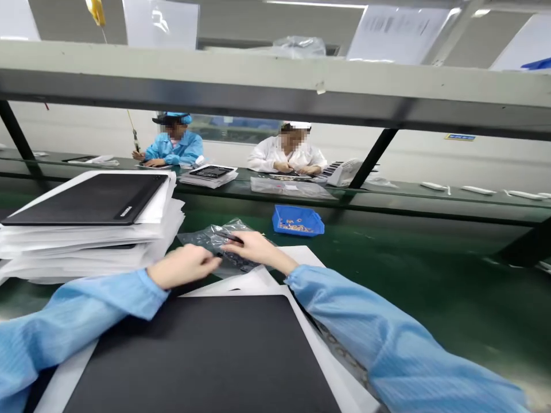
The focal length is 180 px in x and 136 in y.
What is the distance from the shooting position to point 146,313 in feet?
0.522

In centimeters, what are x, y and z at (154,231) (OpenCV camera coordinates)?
(-17.2, 4.9, 22.0)

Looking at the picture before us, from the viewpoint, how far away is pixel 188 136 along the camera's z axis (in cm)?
125.8

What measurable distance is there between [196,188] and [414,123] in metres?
1.088

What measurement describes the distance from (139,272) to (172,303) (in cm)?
8.3

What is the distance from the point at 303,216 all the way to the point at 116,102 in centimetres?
102.4

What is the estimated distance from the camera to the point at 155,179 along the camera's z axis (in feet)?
1.082

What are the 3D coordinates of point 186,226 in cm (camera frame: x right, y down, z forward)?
(-26.3, 8.1, 48.1)

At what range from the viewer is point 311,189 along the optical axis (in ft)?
3.461

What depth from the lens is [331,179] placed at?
121.6cm

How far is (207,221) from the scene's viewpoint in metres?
0.521

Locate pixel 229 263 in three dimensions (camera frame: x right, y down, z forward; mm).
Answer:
(-97, 157, 363)

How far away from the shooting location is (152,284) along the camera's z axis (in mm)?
178

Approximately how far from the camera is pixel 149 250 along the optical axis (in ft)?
0.822

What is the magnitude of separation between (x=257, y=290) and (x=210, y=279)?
3.18 inches

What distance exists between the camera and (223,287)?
10.81 inches
